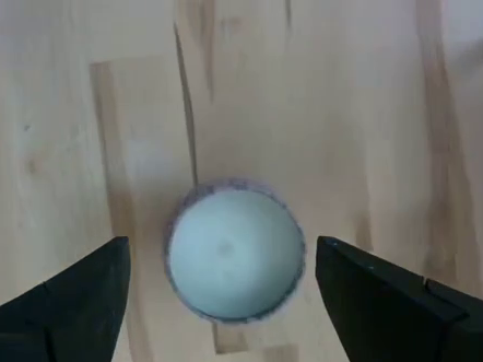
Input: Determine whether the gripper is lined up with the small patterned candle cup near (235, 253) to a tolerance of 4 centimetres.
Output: Yes.
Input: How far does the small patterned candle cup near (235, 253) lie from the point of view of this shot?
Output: 15.2 centimetres.
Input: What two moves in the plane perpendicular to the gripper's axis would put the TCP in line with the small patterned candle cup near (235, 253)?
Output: Right by 0.6 centimetres and down by 2.2 centimetres.
